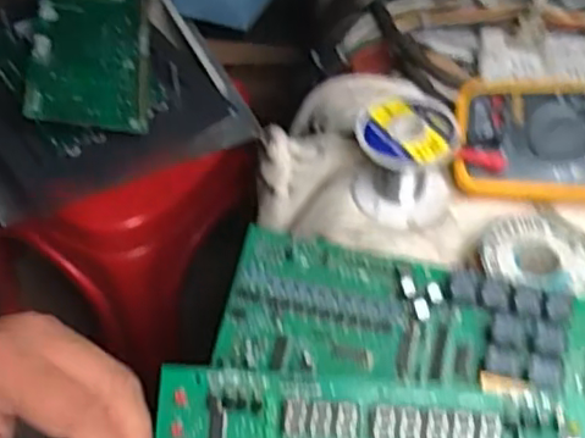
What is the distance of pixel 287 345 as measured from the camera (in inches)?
17.91

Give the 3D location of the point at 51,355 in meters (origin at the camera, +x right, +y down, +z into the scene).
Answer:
(-0.100, 0.057, 0.303)

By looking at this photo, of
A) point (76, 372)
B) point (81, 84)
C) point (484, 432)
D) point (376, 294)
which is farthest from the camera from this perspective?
point (81, 84)

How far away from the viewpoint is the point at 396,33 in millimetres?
641

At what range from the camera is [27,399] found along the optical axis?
0.287 meters

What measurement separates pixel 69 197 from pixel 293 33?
38.4 cm

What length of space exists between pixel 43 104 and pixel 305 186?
0.288m

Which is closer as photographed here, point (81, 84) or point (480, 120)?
point (480, 120)

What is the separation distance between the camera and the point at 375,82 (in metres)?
0.600

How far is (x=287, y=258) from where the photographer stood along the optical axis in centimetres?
47.8

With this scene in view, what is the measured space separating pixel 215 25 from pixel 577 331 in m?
0.621

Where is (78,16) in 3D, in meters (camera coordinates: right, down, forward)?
(-0.224, -0.212, 0.762)

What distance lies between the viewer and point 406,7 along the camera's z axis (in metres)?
0.647

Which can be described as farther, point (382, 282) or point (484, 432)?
point (382, 282)

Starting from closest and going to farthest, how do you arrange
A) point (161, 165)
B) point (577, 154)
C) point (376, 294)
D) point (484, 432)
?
point (484, 432)
point (376, 294)
point (577, 154)
point (161, 165)

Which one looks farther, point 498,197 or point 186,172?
point 186,172

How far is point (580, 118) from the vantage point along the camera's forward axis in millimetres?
528

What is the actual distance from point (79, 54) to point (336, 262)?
40.8 cm

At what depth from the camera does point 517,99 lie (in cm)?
53.6

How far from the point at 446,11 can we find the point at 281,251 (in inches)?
11.36

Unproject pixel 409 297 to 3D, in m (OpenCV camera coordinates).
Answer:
(0.068, 0.046, 0.449)

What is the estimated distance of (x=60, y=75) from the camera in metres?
0.712

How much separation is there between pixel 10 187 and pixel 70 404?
0.535 meters
